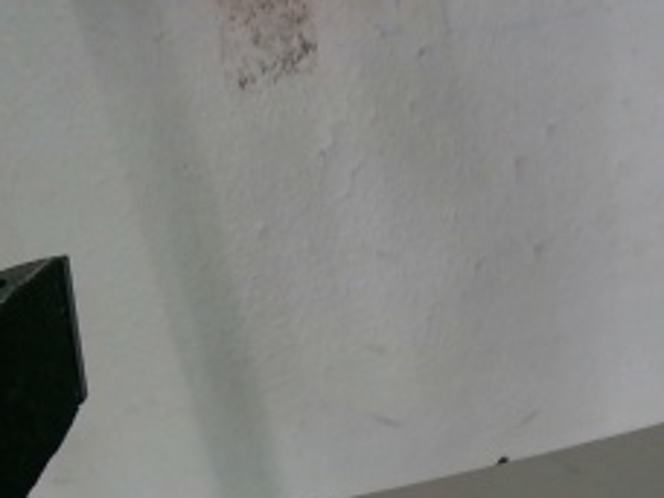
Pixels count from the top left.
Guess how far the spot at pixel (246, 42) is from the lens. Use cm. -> The spot at pixel (246, 42) sits about 15.3cm away.
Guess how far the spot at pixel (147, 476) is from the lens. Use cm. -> The spot at pixel (147, 476) sits about 17.9cm away.
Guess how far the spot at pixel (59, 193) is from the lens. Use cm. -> The spot at pixel (59, 193) sits about 15.7cm away.
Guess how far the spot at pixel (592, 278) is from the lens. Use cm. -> The spot at pixel (592, 278) sits about 17.8cm away.
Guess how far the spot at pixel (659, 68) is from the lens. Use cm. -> The spot at pixel (659, 68) sits about 16.6cm away.
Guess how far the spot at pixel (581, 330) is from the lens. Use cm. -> The spot at pixel (581, 330) sits about 18.2cm away.
